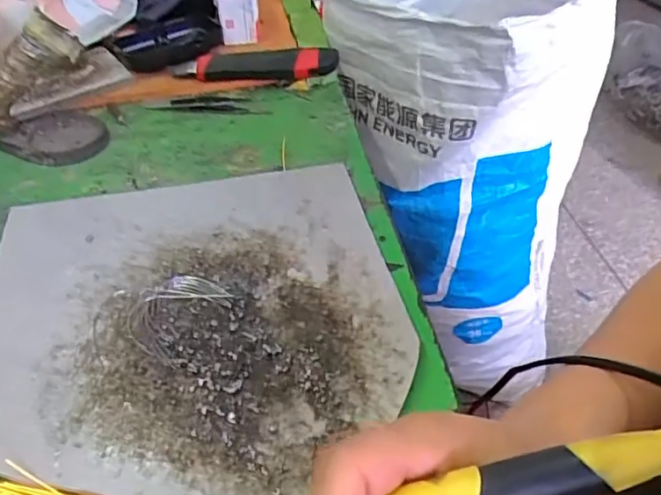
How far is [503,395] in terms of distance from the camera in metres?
1.095

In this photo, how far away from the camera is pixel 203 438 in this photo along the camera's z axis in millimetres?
292

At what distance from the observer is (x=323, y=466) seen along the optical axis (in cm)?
17.6

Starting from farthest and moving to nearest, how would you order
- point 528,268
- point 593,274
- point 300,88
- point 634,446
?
point 593,274, point 528,268, point 300,88, point 634,446

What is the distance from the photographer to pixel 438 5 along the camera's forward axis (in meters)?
0.872

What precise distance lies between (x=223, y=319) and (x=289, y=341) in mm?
44

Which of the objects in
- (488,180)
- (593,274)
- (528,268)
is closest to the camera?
(488,180)

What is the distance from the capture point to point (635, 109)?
1756 mm

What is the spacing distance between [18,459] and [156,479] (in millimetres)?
71

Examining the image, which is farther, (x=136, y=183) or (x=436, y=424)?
(x=136, y=183)

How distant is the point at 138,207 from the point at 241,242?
0.301 ft

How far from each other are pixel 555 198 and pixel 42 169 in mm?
610

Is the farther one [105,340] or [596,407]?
[105,340]

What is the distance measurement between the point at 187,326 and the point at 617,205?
1.477m

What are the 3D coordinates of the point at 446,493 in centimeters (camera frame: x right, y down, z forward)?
(3.7, 7.8, 18.1)

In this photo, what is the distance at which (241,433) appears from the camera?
0.294m

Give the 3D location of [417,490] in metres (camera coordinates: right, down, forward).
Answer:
(0.028, 0.078, 0.185)

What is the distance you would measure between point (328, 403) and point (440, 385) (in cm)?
6.6

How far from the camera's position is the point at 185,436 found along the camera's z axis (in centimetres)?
29.3

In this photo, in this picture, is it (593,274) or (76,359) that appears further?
(593,274)

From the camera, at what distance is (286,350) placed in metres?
0.329

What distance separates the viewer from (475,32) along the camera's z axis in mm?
528

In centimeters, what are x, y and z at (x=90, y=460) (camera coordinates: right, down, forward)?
(-11.9, 10.6, 28.5)
